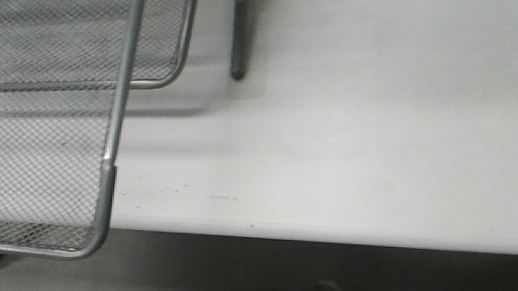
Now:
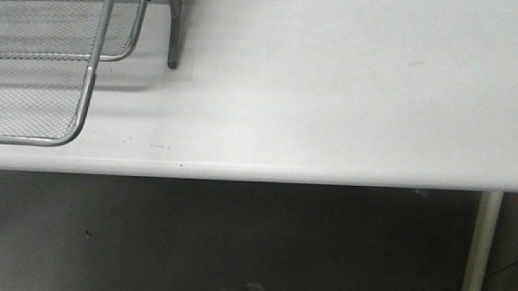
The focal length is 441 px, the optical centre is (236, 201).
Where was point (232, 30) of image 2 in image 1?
[322, 12]
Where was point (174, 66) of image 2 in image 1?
[240, 76]
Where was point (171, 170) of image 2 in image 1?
[241, 232]
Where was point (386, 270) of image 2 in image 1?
hidden
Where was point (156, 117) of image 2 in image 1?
[218, 153]
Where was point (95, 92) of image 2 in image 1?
[139, 118]
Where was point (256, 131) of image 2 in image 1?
[361, 174]
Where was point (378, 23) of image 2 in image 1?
out of view
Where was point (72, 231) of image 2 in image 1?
hidden
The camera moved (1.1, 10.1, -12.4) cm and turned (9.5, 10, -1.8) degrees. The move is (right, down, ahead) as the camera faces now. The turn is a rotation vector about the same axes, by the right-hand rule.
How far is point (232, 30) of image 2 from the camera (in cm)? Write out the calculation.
Same point in image 1: (322, 12)
Lens distortion: small
With the camera's turn undone = (322, 12) rotated by (-9.5, -10, 1.8) degrees = (246, 98)
Shift in y = 98 − 30 = 68 px
Pixels from centre = 98 − 201 = -103 px
Depth = (focal length × move down − pixels from centre × move ahead) / shift = (441 × 10.1 − (-103) × (-12.4)) / 68 = (4454.1 − 1277.2) / 68 = 3176.9 / 68 = 46.7 cm
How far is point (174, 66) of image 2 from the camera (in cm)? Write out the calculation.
Same point in image 1: (240, 76)
Lens distortion: small
With the camera's turn undone = (240, 76) rotated by (-9.5, -10, 1.8) degrees = (166, 150)
Shift in y = 150 − 66 = 84 px
Pixels from centre = 150 − 201 = -51 px
Depth = (focal length × move down − pixels from centre × move ahead) / shift = (441 × 10.1 − (-51) × (-12.4)) / 84 = (4454.1 − 632.4) / 84 = 3821.7 / 84 = 45.5 cm
